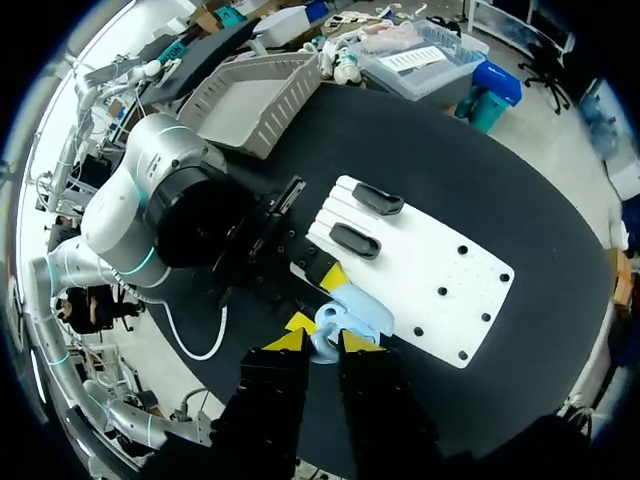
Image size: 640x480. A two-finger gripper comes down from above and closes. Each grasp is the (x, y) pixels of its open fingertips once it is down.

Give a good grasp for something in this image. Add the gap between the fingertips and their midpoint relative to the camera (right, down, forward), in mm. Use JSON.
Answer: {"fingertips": [[347, 259], [365, 226]], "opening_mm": 49, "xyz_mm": [42, -10, 270]}

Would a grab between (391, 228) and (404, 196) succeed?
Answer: Yes

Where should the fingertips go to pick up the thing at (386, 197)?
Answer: [[369, 219], [385, 188]]

